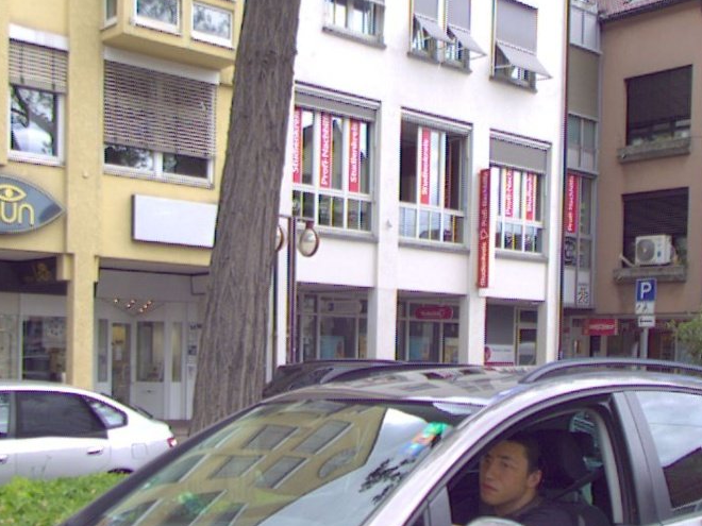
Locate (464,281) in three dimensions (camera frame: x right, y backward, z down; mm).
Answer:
(2741, -25872, 440)

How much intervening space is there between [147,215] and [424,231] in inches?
364

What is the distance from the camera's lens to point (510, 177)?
2734cm

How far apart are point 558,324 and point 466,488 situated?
24565mm

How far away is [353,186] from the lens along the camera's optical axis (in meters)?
23.7

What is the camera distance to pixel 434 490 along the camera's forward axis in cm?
482

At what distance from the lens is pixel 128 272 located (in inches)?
868

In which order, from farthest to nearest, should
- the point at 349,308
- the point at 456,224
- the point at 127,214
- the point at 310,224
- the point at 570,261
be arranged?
the point at 570,261
the point at 456,224
the point at 349,308
the point at 310,224
the point at 127,214

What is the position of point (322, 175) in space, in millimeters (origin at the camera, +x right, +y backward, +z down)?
(-618, -23064, -1768)

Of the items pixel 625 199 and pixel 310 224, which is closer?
pixel 310 224

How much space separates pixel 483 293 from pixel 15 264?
11.3 m

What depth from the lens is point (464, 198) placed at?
26248mm

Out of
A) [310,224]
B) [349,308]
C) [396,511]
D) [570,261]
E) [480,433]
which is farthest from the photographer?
[570,261]

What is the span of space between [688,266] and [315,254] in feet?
39.7

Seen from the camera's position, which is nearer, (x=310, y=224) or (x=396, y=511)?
(x=396, y=511)

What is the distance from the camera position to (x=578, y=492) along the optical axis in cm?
373

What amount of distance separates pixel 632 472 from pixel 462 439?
0.81m

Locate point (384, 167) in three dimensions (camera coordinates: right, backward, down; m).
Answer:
(0.74, -24.03, -2.02)

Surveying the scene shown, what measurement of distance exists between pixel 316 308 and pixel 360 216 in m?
3.30

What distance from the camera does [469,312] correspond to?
25.9 meters

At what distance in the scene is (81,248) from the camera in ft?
61.7

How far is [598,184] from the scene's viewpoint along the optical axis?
31.8m

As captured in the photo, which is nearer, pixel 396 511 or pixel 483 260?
pixel 396 511
